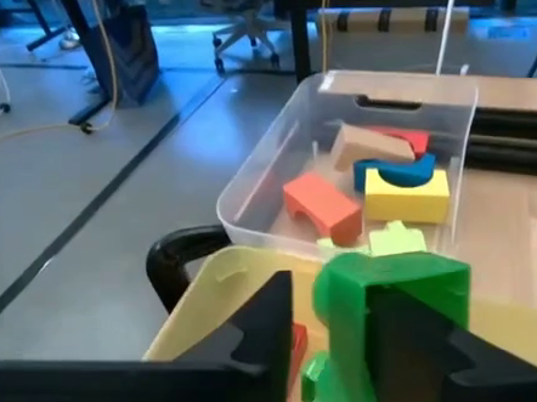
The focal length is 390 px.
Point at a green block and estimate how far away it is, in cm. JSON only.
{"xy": [430, 277], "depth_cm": 9.6}
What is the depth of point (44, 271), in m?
1.537
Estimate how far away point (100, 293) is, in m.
1.412
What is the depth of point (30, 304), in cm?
142.7
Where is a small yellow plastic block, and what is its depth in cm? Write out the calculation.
Pixel: (410, 204)
Endpoints: (365, 196), (448, 196)
Size in pixels = 448 - 365 = 83 px
True size ≈ 5.9 cm
Distance from the camera = focal length * true size / size in pixels = 390 * 5.9 / 83 = 27.7 cm
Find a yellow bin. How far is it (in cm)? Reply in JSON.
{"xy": [525, 329], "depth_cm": 17.6}
